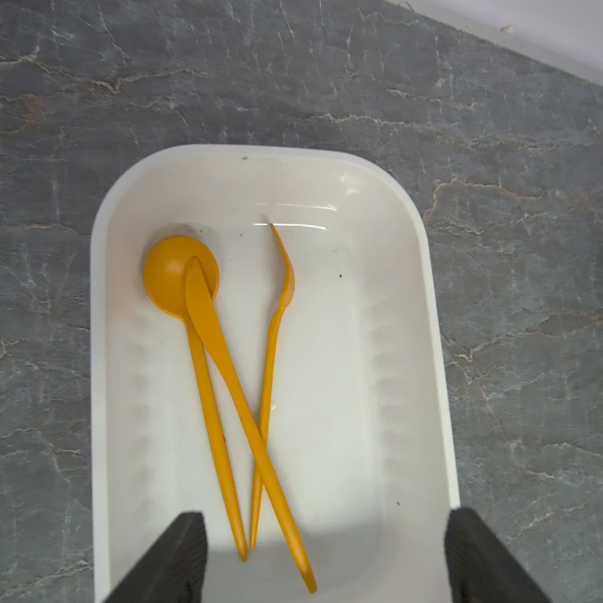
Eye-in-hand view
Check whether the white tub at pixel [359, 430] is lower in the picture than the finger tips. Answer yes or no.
no
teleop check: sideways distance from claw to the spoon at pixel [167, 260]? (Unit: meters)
0.083 m left
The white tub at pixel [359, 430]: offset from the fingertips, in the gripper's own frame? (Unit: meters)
0.028 m right, then 0.085 m down, then 0.128 m forward
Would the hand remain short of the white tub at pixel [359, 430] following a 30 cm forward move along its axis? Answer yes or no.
no
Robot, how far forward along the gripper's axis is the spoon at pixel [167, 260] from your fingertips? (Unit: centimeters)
14.9 cm
